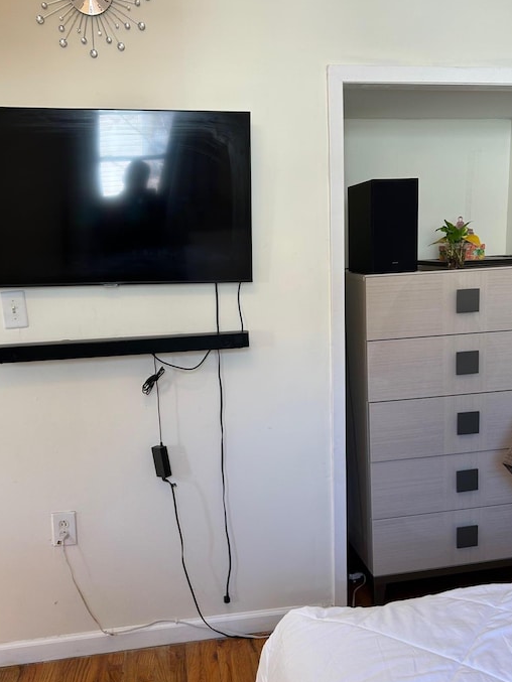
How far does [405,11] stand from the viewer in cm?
198

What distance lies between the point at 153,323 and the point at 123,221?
13.6 inches

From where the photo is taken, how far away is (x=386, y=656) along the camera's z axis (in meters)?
1.07

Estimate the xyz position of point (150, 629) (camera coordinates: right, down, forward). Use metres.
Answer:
(-0.38, 1.04, 2.15)

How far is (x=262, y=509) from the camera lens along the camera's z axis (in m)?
2.15

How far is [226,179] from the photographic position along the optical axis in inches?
75.8

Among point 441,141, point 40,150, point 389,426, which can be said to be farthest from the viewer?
point 441,141

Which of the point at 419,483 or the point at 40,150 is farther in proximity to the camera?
the point at 419,483

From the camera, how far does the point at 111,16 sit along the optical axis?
1.86 metres

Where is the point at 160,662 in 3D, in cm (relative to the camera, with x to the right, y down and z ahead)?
(-33, 112, 207)

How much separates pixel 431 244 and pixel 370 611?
72.1 inches

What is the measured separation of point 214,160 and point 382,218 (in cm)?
62

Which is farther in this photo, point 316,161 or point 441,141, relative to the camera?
point 441,141

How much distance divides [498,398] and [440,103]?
1147mm

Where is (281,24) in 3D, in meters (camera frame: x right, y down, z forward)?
(0.08, -1.00, 1.94)

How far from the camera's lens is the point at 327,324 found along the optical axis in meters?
2.10

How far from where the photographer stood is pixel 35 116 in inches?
71.1

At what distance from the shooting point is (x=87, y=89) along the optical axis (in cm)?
188

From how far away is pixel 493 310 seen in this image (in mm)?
2179

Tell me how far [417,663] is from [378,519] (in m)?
1.19

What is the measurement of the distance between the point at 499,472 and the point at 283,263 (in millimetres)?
1167

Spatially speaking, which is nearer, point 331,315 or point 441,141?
point 331,315

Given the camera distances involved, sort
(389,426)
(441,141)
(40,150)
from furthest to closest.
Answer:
(441,141)
(389,426)
(40,150)
